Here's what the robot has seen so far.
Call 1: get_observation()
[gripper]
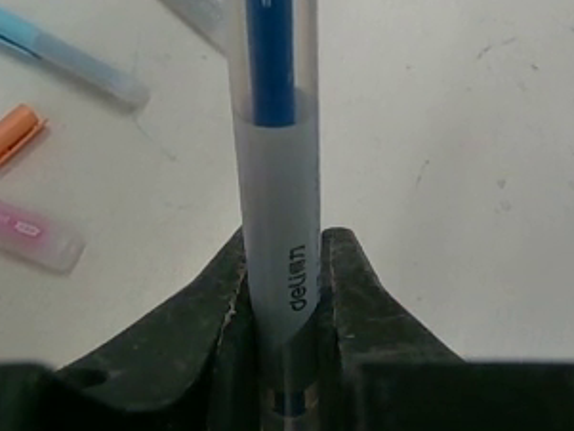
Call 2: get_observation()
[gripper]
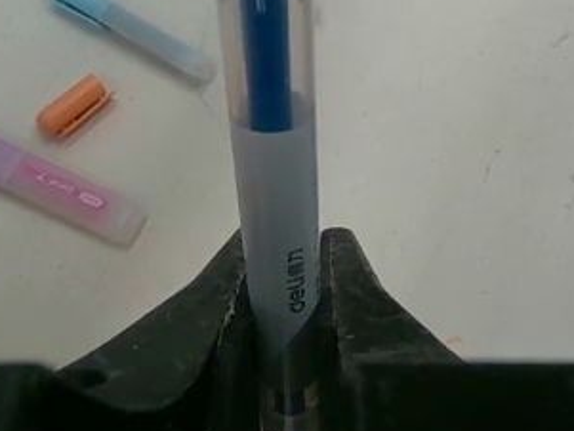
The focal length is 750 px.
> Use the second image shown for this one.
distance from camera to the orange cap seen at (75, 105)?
42.2cm
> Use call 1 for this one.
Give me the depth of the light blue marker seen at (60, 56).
45.6cm
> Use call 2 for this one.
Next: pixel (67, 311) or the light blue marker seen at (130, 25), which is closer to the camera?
pixel (67, 311)
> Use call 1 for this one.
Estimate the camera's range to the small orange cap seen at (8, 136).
42.7cm
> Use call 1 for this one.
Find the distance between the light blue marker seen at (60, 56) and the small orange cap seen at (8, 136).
6.3cm
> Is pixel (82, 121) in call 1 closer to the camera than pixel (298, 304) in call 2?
no
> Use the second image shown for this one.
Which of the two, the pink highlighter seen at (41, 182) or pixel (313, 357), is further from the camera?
the pink highlighter seen at (41, 182)
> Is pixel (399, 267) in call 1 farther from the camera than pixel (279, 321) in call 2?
yes
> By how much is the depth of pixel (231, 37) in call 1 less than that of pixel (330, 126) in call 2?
36.7cm
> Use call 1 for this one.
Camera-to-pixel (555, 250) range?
44.5cm
